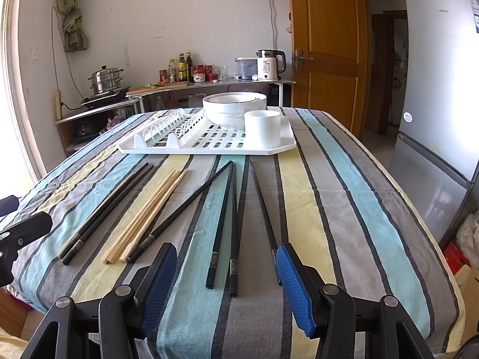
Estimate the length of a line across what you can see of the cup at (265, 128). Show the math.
True span ≈ 6.5 cm
Opposite edges: (244, 128), (280, 128)
Span in pixels = 280 - 244 = 36 px
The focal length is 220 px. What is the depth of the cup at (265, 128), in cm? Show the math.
Depth = focal length * true span / span in pixels = 220 * 6.5 / 36 = 39.7 cm
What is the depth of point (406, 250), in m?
0.183
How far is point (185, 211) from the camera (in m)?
0.267
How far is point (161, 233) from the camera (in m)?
0.236
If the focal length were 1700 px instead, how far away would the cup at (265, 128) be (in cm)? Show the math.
Depth = focal length * true span / span in pixels = 1700 * 6.5 / 36 = 306.9 cm
